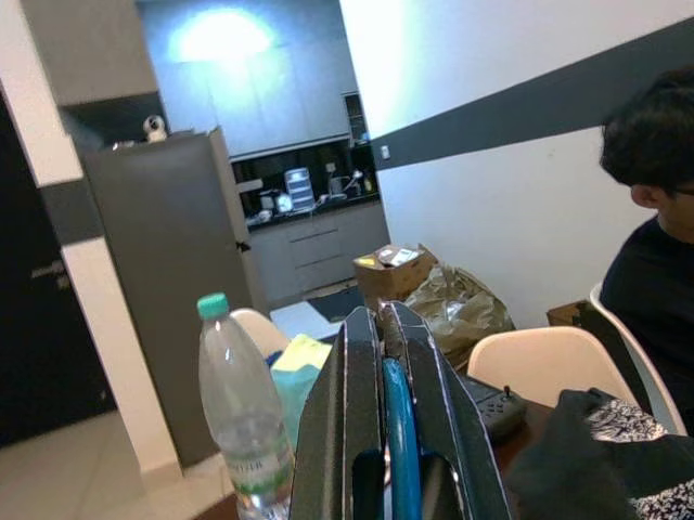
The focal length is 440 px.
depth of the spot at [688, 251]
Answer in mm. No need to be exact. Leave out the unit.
718
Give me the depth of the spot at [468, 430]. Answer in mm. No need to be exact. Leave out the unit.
71
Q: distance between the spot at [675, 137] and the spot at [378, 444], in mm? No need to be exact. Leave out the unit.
745
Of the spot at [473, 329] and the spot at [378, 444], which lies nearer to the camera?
spot at [378, 444]
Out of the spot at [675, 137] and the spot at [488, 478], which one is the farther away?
spot at [675, 137]
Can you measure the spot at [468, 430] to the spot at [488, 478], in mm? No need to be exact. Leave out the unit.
8
